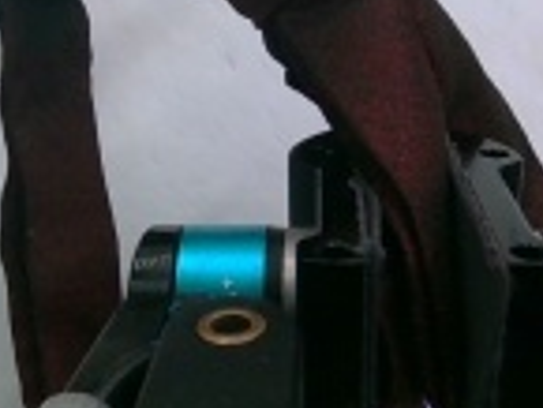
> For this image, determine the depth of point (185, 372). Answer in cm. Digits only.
6.6
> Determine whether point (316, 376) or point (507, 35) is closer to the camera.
point (316, 376)
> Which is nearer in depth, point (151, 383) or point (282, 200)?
point (151, 383)
